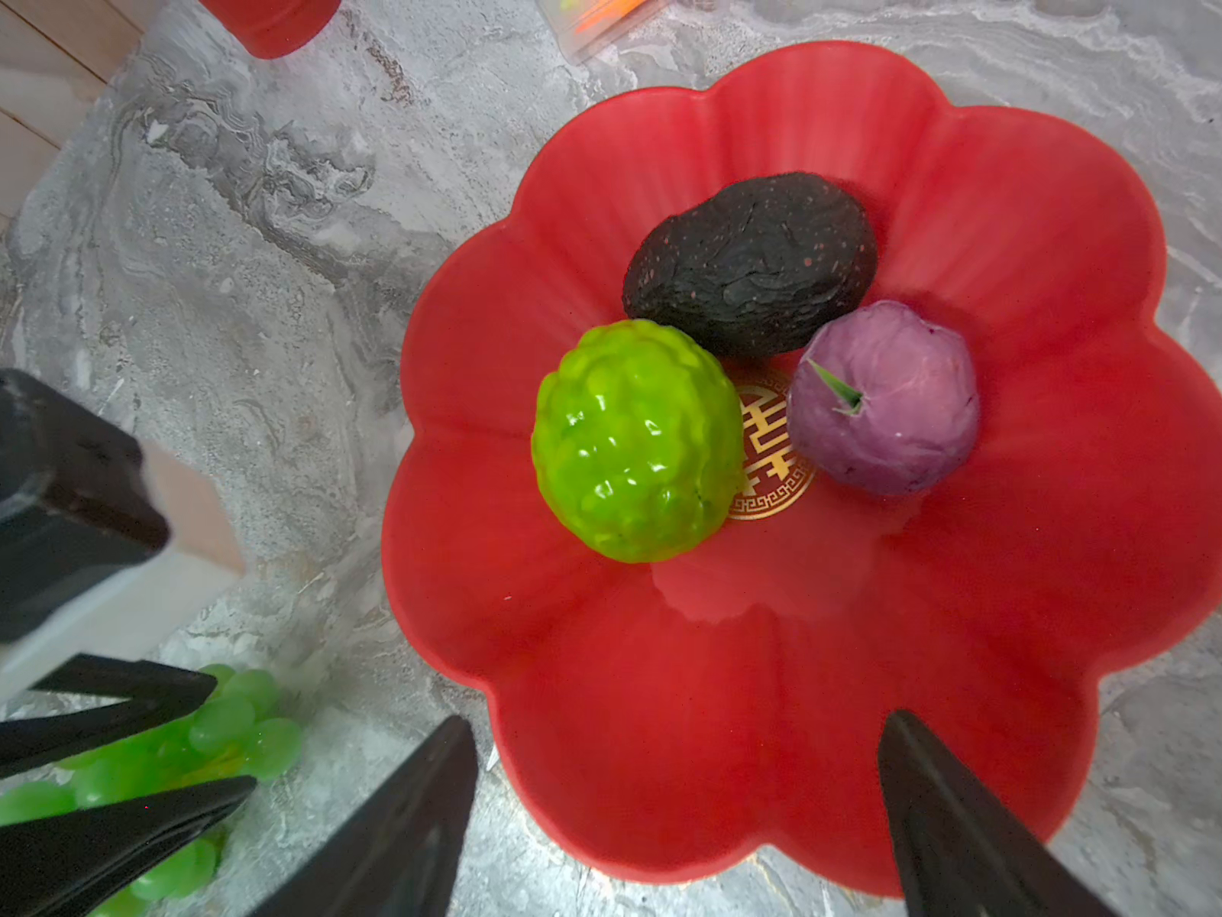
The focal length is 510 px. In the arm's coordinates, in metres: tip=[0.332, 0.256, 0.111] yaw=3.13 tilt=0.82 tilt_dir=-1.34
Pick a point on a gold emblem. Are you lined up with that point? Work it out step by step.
Gold emblem: at (776, 469)
Where the gripper would land if lowered vertically: (739, 701)
Error right in the image ≈ 0.014 m
Error up in the image ≈ 0.077 m
Image right, in the arm's axes = (cos(yaw), sin(yaw)) = (cos(3.13), sin(3.13)) = (-1.000, 0.012)
Image up, in the arm's axes = (-sin(yaw), cos(yaw)) = (-0.012, -1.000)
Move = error right × image right + error up × image up = 0.014 × (-1.000, 0.012) + 0.077 × (-0.012, -1.000) = (-0.015, -0.077) m
Goal = tip + move = (0.332, 0.256) + (-0.015, -0.077) = (0.317, 0.179) m
Distance to move = √((-0.015)² + (-0.077)²) = 0.078 m
Lined up (within 0.02 m)? 0.078 ≥ 0.02, so no
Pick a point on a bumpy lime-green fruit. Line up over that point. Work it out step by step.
Bumpy lime-green fruit: at (638, 422)
Where the gripper would land if lowered vertically: (739, 701)
Error right in the image ≈ -0.020 m
Error up in the image ≈ 0.072 m
Image right, in the arm's axes = (cos(yaw), sin(yaw)) = (cos(3.13), sin(3.13)) = (-1.000, 0.012)
Image up, in the arm's axes = (-sin(yaw), cos(yaw)) = (-0.012, -1.000)
Move = error right × image right + error up × image up = -0.020 × (-1.000, 0.012) + 0.072 × (-0.012, -1.000) = (0.019, -0.072) m
Goal = tip + move = (0.332, 0.256) + (0.019, -0.072) = (0.351, 0.184) m
Distance to move = √(0.019² + (-0.072)²) = 0.074 m
Lined up already (within 0.02 m)? 0.074 ≥ 0.02, so no
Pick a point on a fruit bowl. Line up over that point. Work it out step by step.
Fruit bowl: at (694, 685)
Where the gripper would land if lowered vertically: (739, 701)
Error right in the image ≈ -0.015 m
Error up in the image ≈ 0.004 m
Image right, in the arm's axes = (cos(yaw), sin(yaw)) = (cos(3.13), sin(3.13)) = (-1.000, 0.012)
Image up, in the arm's axes = (-sin(yaw), cos(yaw)) = (-0.012, -1.000)
Move = error right × image right + error up × image up = -0.015 × (-1.000, 0.012) + 0.004 × (-0.012, -1.000) = (0.015, -0.004) m
Goal = tip + move = (0.332, 0.256) + (0.015, -0.004) = (0.347, 0.252) m
Distance to move = √(0.015² + (-0.004)²) = 0.016 m
Lined up already (within 0.02 m)? 0.016 < 0.02, so yes
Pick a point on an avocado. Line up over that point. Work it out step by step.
Avocado: at (750, 269)
Where the gripper would land if lowered vertically: (739, 701)
Error right in the image ≈ 0.012 m
Error up in the image ≈ 0.126 m
Image right, in the arm's axes = (cos(yaw), sin(yaw)) = (cos(3.13), sin(3.13)) = (-1.000, 0.012)
Image up, in the arm's axes = (-sin(yaw), cos(yaw)) = (-0.012, -1.000)
Move = error right × image right + error up × image up = 0.012 × (-1.000, 0.012) + 0.126 × (-0.012, -1.000) = (-0.014, -0.126) m
Goal = tip + move = (0.332, 0.256) + (-0.014, -0.126) = (0.318, 0.130) m
Distance to move = √((-0.014)² + (-0.126)²) = 0.127 m
Lined up already (within 0.02 m)? 0.127 ≥ 0.02, so no
